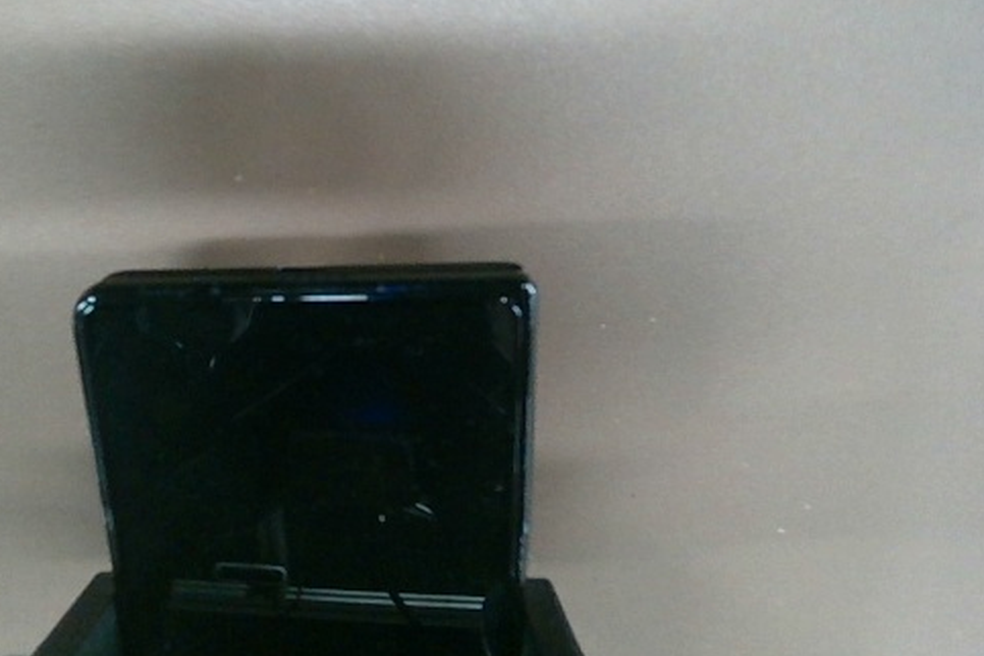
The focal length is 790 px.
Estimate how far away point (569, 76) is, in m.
0.157
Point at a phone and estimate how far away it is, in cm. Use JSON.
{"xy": [310, 434], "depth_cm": 12.7}
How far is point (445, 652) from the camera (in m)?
0.138
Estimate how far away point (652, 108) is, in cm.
16.0
